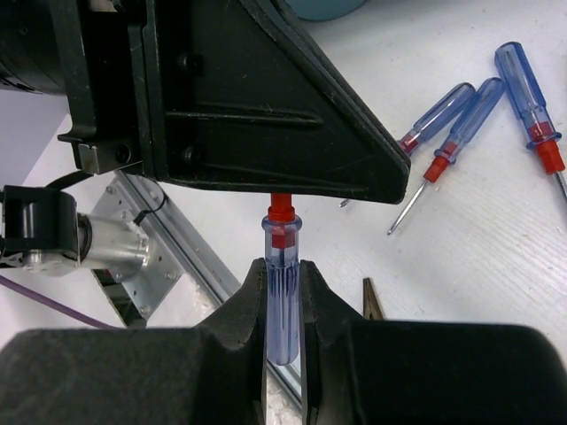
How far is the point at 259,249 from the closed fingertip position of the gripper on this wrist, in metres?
0.242

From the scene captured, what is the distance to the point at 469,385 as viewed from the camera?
3.1 centimetres

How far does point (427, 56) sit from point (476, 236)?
0.181 m

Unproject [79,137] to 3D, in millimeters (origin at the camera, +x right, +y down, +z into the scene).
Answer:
(-65, -24, 107)

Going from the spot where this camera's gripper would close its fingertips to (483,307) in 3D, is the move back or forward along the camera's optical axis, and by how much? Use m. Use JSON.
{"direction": "forward", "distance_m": 0.134}

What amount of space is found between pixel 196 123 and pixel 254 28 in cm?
3.5

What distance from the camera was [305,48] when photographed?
0.105 meters

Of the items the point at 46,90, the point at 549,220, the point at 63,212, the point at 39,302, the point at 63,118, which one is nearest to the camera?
the point at 46,90

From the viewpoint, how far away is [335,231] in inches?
13.83

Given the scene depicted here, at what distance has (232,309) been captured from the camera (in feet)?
0.298

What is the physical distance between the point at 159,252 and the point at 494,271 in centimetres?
37.0

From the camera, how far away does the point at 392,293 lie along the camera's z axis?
0.317 m

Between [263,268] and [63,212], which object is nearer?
[263,268]

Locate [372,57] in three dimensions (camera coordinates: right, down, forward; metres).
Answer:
(0.089, -0.165, 0.364)

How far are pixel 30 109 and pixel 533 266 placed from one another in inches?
27.41

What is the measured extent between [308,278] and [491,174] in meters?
0.252

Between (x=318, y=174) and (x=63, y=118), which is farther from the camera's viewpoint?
(x=63, y=118)

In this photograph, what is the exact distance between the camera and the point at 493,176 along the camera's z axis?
295 millimetres

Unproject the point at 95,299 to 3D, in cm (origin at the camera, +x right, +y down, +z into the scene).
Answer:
(-27.3, 12.0, 48.9)

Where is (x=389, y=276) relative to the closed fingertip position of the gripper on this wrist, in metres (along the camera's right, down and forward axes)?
(0.096, 0.034, 0.172)

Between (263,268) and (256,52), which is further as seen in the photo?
(263,268)

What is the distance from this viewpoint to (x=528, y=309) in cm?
26.9

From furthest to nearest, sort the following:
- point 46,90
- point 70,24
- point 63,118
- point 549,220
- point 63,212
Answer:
1. point 63,118
2. point 63,212
3. point 549,220
4. point 46,90
5. point 70,24

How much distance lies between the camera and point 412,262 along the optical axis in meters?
0.313

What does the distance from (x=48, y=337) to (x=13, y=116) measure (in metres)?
0.667

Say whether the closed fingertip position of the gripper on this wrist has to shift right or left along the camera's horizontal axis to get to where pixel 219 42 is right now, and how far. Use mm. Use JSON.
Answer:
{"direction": "left", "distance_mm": 19}

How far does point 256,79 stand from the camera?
0.108m
